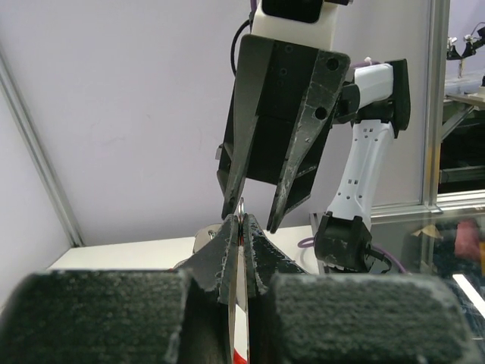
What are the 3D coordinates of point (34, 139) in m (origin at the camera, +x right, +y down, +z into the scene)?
(-0.573, -0.126, 0.808)

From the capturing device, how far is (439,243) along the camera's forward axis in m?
0.632

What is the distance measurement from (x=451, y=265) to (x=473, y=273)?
0.034 m

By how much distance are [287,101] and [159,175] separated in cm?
66.1

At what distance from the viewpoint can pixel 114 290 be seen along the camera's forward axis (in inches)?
1.29

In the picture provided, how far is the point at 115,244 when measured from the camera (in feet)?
2.787

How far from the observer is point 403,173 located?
0.740m

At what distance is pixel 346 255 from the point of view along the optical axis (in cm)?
44.0

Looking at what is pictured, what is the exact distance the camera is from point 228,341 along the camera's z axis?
0.214 feet

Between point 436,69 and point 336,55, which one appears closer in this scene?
point 336,55

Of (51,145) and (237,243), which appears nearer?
(237,243)

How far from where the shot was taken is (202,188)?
809 mm

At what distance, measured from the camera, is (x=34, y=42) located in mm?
708

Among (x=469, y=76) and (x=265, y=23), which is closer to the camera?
(x=265, y=23)

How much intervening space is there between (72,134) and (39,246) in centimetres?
32.1

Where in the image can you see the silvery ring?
[240, 208]

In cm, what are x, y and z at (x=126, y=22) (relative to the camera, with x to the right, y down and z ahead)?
(-26.3, -36.6, 66.3)

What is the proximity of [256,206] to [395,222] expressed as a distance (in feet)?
1.165
